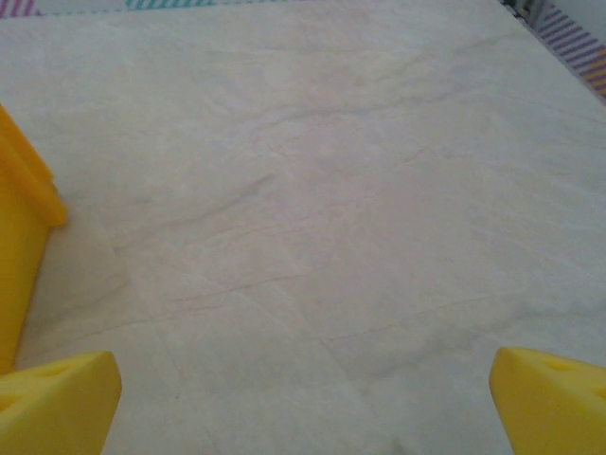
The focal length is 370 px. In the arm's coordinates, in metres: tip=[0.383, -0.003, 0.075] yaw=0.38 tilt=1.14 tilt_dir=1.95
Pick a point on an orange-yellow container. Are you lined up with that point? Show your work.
Orange-yellow container: pixel (32, 208)
Where the gripper would land, going straight down: (304, 424)
Error right in the image ≈ -0.132 m
Error up in the image ≈ 0.092 m
Image right, in the arm's axes = (cos(yaw), sin(yaw)) = (cos(0.38), sin(0.38)) = (0.929, 0.371)
Image up, in the arm's axes = (-sin(yaw), cos(yaw)) = (-0.371, 0.929)
Move = error right × image right + error up × image up = -0.132 × (0.929, 0.371) + 0.092 × (-0.371, 0.929) = (-0.157, 0.036) m
Goal = tip + move = (0.383, -0.003) + (-0.157, 0.036) = (0.226, 0.033) m
Length of the move = √((-0.157)² + 0.036²) = 0.161 m
Lined up (within 0.02 m)? 0.161 ≥ 0.02, so no
